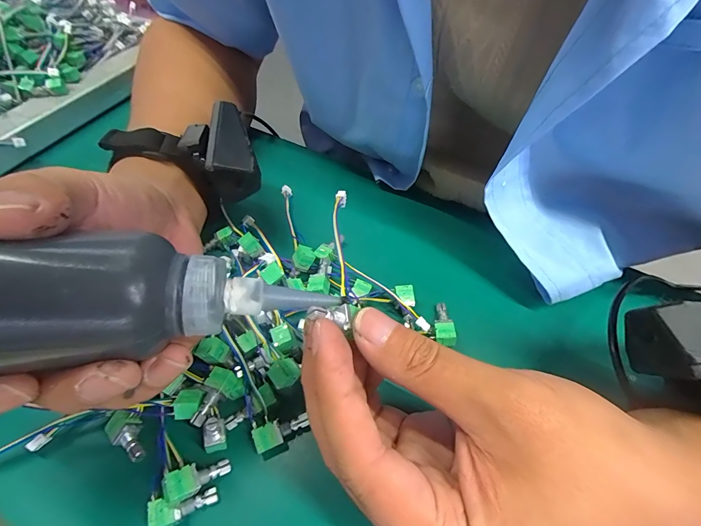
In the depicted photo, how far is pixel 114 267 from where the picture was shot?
0.113 m

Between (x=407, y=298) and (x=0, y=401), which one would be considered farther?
(x=407, y=298)

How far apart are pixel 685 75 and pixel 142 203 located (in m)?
0.255

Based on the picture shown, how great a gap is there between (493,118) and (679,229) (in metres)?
0.140

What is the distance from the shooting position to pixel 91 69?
1.245 feet

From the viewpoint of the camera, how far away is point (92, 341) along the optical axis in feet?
0.374

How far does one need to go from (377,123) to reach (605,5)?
0.475 feet

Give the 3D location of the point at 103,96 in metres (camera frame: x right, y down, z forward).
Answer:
(-0.263, -0.178, 0.373)

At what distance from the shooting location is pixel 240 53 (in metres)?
0.325

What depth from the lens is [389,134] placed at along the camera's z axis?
0.254 meters

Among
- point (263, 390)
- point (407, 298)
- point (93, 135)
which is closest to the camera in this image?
point (263, 390)

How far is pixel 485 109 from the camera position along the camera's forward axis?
217 millimetres

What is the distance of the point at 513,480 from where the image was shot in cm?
10.9

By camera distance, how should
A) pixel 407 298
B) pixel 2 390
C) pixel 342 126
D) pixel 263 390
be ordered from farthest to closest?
1. pixel 342 126
2. pixel 407 298
3. pixel 263 390
4. pixel 2 390

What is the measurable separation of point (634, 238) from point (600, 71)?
5.56 inches

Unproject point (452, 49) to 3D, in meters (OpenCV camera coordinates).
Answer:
(0.058, -0.122, 0.196)

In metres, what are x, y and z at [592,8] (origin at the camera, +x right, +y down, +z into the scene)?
(0.095, -0.100, 0.134)

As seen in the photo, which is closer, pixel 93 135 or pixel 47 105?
pixel 47 105

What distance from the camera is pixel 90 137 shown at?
37.2 centimetres

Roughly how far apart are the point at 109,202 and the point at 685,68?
258 millimetres

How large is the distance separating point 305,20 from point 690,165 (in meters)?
0.231

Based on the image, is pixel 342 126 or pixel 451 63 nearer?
pixel 451 63

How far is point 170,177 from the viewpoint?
0.728ft
